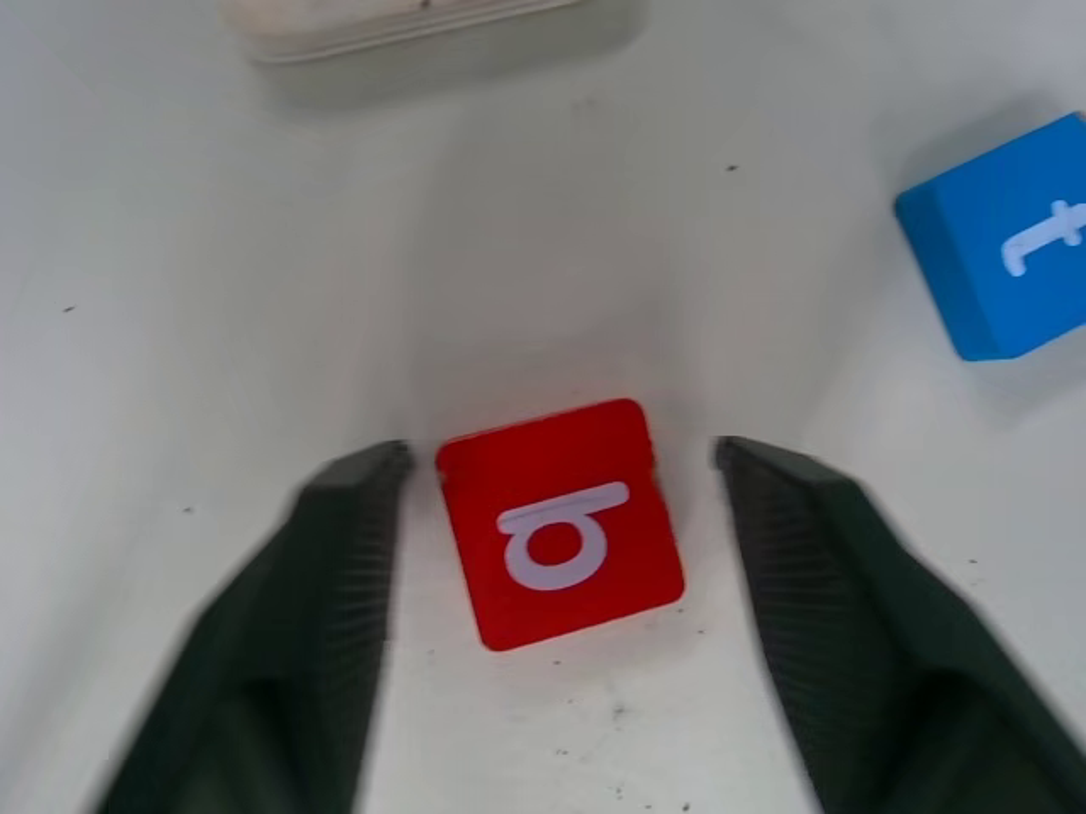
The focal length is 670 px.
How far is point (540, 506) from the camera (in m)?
0.10
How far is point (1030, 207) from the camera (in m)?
0.10
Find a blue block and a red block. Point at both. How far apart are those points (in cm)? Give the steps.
Blue block: at (993, 228), depth ~ 10.5 cm
Red block: at (564, 533), depth ~ 9.8 cm
Offset in the image plane ~ 8.3 cm
Depth offset = 10.5 - 9.8 = 0.7 cm
Distance = sqrt(offset in the image plane**2 + depth offset**2) = sqrt(8.3**2 + 0.7**2) = 8.3 cm
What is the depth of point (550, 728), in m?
0.10
